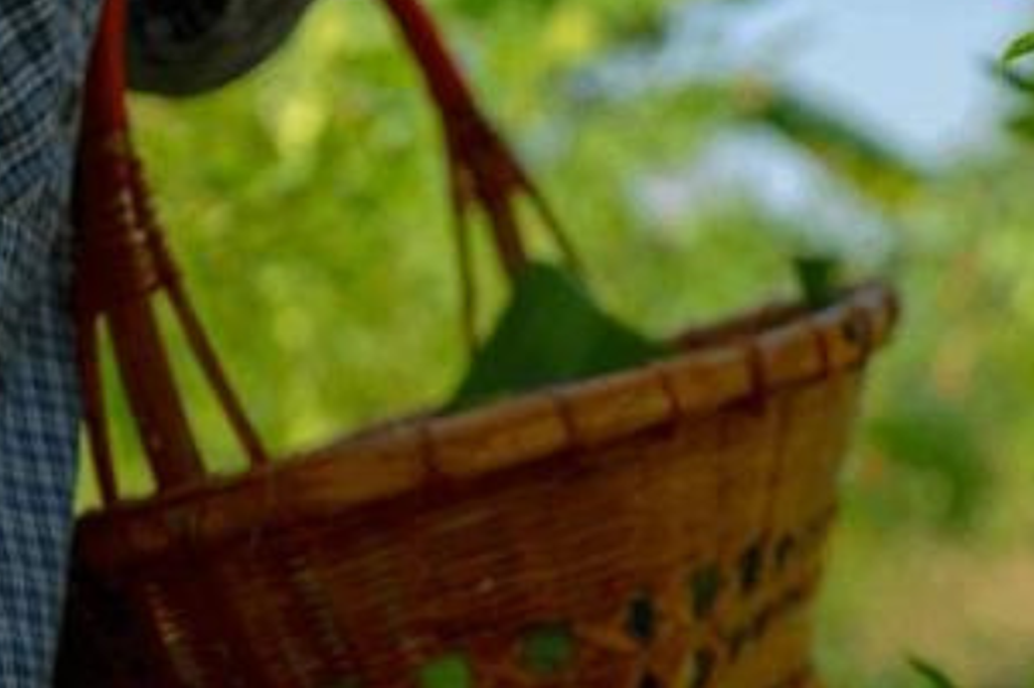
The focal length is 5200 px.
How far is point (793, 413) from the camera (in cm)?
153.9
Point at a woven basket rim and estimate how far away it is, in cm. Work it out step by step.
Location: (507, 429)
Edges: (81, 552), (898, 312)
Span in pixels = √((898 − 81)² + (552 − 312)²) = 852 px
Physical span ≈ 23.5 cm
Distance = focal length × physical span ÷ span in pixels = 5200 × 23.5 ÷ 852 = 143.4 cm
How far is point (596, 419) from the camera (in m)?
1.440
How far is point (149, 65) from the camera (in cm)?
173.6
